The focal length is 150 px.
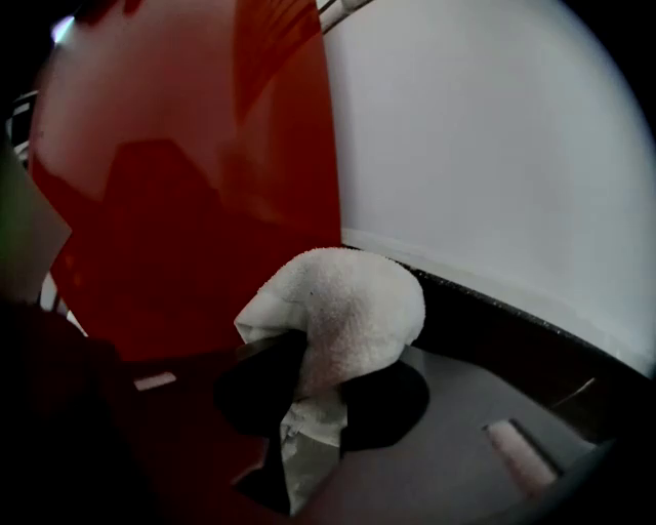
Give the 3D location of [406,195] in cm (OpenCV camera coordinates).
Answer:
(6.2, -4.9, 10.7)

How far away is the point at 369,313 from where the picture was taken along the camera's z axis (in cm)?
7.0

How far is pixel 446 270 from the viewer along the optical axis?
0.097 metres

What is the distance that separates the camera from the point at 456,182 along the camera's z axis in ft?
0.258

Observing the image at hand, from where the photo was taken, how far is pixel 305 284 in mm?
92

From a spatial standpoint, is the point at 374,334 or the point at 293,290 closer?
the point at 374,334

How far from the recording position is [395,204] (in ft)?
0.381

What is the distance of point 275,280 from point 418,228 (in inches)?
4.33

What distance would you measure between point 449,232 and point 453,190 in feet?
0.095

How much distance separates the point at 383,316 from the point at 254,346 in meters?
0.068

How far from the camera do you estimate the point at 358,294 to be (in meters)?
0.076

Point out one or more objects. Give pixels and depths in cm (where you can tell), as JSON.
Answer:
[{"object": "red box", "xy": [194, 184]}, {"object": "bunched cloth", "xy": [344, 304], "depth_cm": 7.8}]

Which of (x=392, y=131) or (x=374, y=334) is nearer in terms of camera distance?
(x=374, y=334)

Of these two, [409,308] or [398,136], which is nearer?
[409,308]

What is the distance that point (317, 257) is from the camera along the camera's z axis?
0.091 metres

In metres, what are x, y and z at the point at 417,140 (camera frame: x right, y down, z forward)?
(0.067, -0.087, 0.088)

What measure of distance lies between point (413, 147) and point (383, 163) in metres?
0.027

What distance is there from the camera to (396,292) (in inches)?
2.91
